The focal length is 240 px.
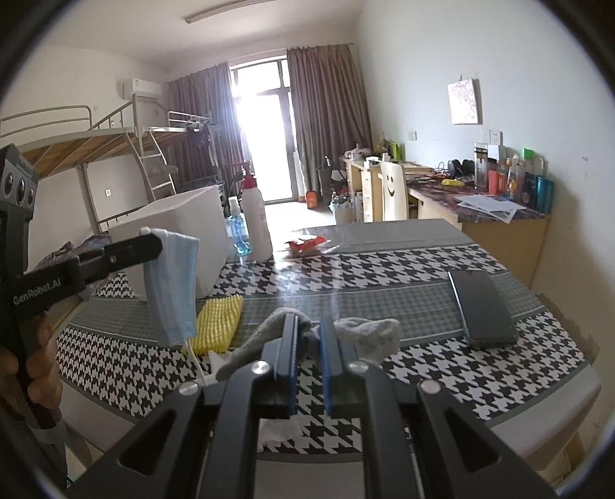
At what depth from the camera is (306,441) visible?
0.155m

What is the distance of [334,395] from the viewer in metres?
0.070

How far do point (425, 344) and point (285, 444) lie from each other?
180mm

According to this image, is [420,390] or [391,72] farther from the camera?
[391,72]

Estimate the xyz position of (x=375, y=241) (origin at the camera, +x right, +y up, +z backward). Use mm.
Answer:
(140, 42, -480)

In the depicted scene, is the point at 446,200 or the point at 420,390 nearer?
the point at 420,390

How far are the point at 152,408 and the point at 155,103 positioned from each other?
4.374 meters

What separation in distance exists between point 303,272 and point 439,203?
23.10 inches

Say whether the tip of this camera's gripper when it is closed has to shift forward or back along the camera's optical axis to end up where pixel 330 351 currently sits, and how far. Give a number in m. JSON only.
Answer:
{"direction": "back", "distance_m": 0.039}

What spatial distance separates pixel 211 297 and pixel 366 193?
72.85 inches

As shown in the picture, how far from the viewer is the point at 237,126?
3.193m

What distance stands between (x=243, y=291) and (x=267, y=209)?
3.492 metres

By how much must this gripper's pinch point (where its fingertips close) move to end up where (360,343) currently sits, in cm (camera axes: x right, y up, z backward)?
(2.9, -1.1, 0.0)

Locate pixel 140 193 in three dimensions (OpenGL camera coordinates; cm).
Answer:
(-239.7, 97.2, -263.4)

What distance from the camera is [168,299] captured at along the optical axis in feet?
0.479

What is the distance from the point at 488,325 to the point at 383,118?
3079 millimetres

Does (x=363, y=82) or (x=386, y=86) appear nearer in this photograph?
(x=386, y=86)

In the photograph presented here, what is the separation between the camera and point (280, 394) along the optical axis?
0.228 feet

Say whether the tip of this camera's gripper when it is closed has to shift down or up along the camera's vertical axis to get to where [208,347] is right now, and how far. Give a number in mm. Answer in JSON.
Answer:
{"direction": "down", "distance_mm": 65}

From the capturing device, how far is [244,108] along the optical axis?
10.561 ft

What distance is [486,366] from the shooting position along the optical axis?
0.180 metres

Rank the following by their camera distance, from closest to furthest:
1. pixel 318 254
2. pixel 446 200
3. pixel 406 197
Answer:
pixel 318 254 < pixel 446 200 < pixel 406 197

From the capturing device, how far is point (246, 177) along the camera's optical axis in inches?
15.89

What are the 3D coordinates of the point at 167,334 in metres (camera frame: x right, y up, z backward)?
(-0.102, -0.053, -0.144)

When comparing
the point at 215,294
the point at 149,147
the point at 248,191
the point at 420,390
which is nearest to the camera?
the point at 420,390

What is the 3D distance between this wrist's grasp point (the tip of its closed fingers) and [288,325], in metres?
0.024

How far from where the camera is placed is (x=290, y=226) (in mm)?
2845
